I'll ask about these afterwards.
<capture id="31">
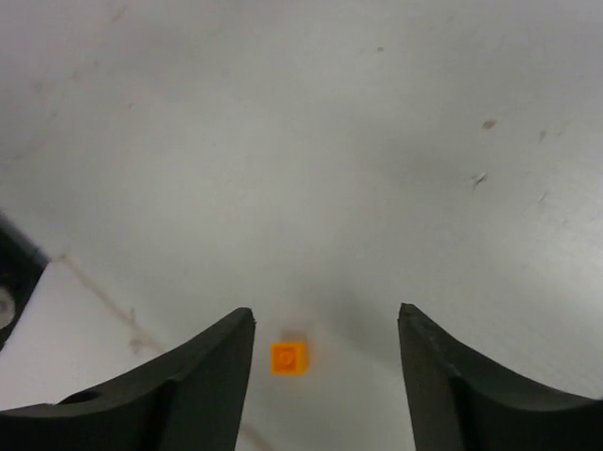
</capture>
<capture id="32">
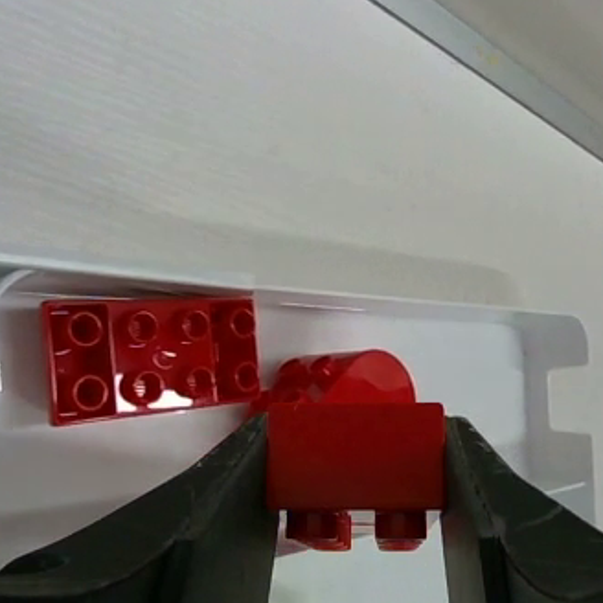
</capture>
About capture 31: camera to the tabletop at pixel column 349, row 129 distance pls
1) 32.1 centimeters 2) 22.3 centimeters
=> 2
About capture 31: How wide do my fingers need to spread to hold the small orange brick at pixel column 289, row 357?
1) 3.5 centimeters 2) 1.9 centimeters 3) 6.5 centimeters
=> 2
